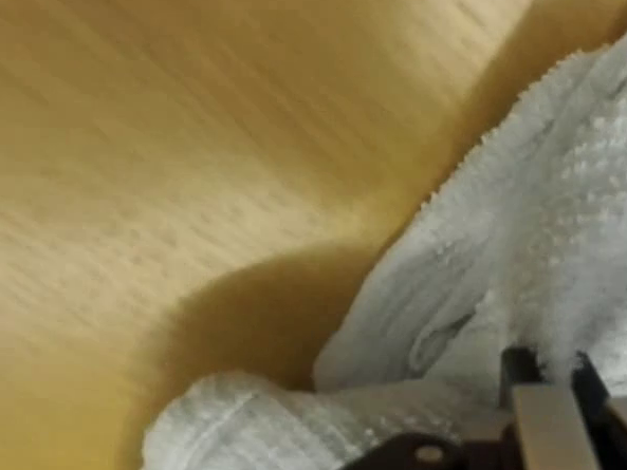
Give me the range from the camera to the spot at x=379, y=166. 7.7 inches
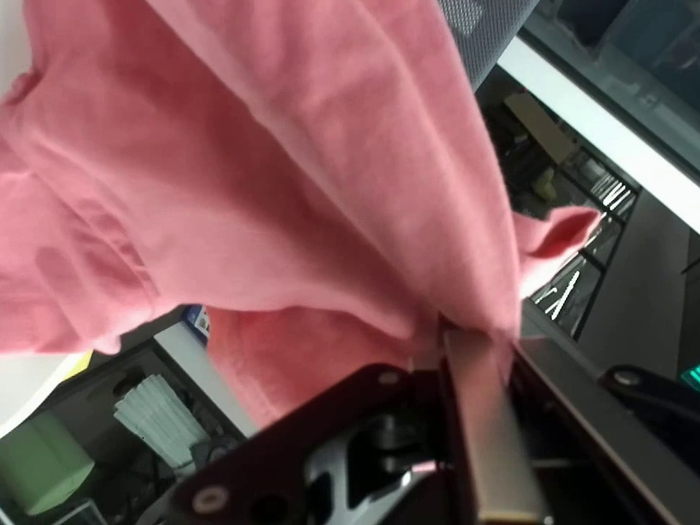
Give me the range from the camera to the spot at x=631, y=275. 214.3 inches
